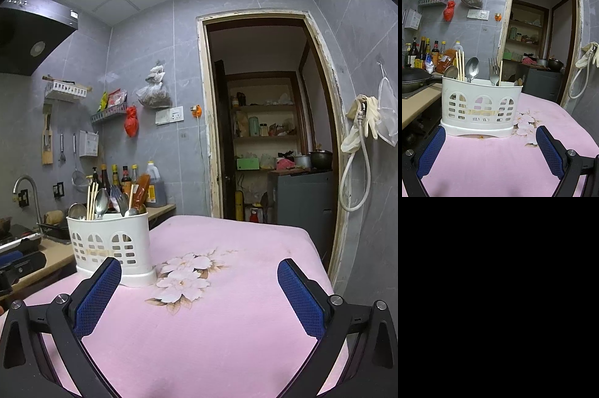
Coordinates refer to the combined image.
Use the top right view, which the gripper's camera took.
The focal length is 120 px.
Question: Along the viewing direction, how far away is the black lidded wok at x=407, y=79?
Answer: 47.9 cm

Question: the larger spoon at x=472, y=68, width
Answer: 3.6 cm

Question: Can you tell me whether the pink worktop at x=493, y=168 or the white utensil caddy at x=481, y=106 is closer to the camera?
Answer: The pink worktop

